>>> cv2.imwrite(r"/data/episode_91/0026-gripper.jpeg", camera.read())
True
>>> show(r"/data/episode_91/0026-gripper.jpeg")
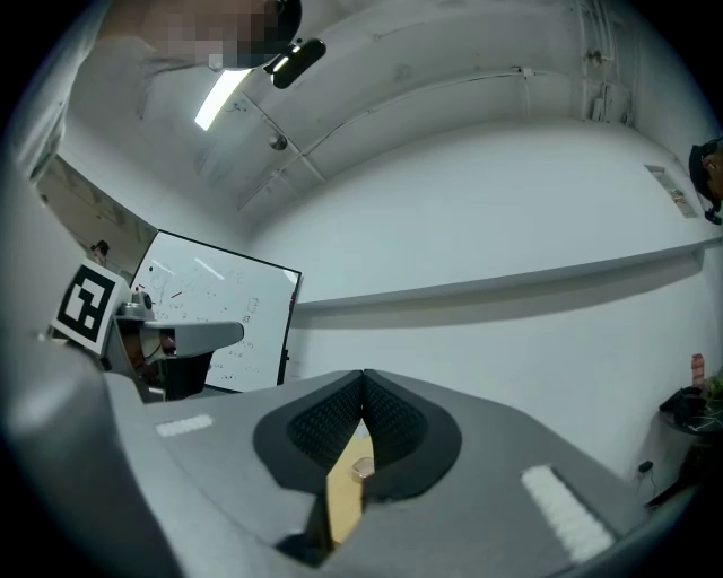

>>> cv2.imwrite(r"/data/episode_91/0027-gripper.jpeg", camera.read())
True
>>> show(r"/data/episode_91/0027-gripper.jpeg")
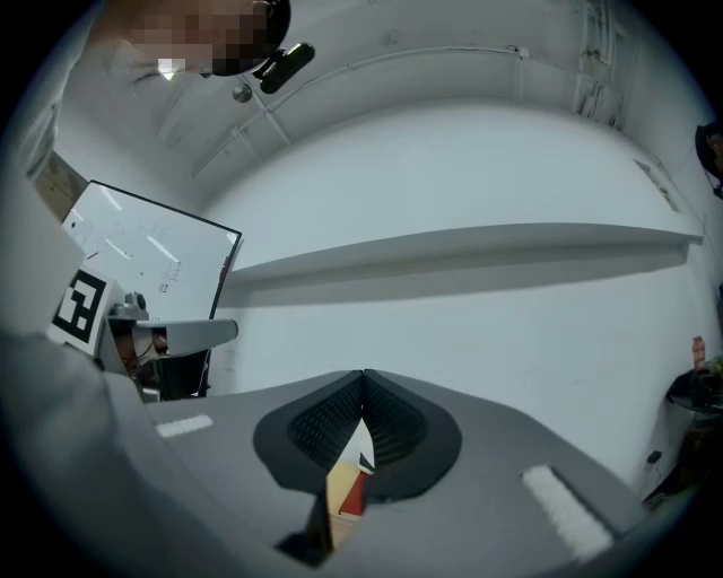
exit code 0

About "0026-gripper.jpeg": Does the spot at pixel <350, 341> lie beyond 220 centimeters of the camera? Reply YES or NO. NO.
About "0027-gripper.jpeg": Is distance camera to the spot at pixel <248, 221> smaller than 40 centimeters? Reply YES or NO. NO.
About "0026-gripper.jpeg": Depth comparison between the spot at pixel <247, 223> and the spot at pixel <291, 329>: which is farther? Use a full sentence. Seen from the camera, of the spot at pixel <247, 223> and the spot at pixel <291, 329> the further one is the spot at pixel <247, 223>.
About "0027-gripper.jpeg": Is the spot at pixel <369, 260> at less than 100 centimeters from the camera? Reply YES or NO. YES.
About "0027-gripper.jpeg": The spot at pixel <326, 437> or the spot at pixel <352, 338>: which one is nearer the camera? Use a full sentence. Of the spot at pixel <326, 437> and the spot at pixel <352, 338>, the shallower in depth is the spot at pixel <326, 437>.
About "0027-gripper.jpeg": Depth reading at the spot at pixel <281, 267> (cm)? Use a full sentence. From the look of it, the spot at pixel <281, 267> is 73.0 centimeters from the camera.
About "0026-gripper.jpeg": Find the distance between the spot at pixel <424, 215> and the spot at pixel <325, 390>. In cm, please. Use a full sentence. As the crow flies, the spot at pixel <424, 215> to the spot at pixel <325, 390> is 105.3 centimeters.
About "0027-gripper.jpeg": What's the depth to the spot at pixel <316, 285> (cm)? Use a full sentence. The depth at the spot at pixel <316, 285> is 75.2 centimeters.
